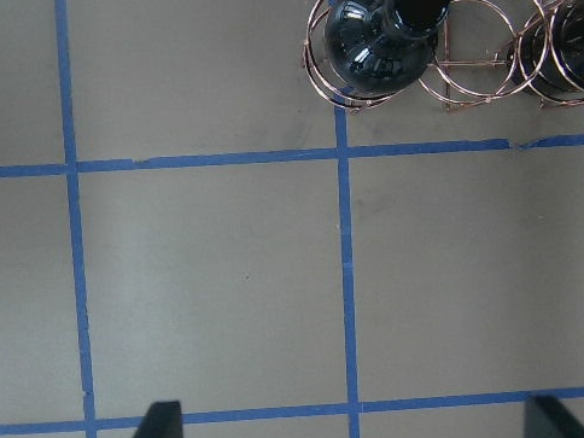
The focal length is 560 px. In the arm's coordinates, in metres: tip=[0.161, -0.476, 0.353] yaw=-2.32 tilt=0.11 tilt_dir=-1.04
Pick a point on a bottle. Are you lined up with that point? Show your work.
Bottle: at (384, 22)
Spot straight below the gripper: (310, 265)
Gap right in the image ≈ 0.033 m
Gap up in the image ≈ 0.147 m
Image right, in the arm's axes = (cos(yaw), sin(yaw)) = (cos(-2.32), sin(-2.32)) = (-0.681, -0.732)
Image up, in the arm's axes = (-sin(yaw), cos(yaw)) = (0.732, -0.681)
Move = gap right * image right + gap up * image up = 0.033 * (-0.681, -0.732) + 0.147 * (0.732, -0.681) = (0.085, -0.124) m
Target = tip + move = (0.161, -0.476) + (0.085, -0.124) = (0.246, -0.600) m
Length of the move = sqrt(0.085^2 + (-0.124)^2) = 0.150 m
Lined up (within 0.02 m)? 0.150 >= 0.02, so no
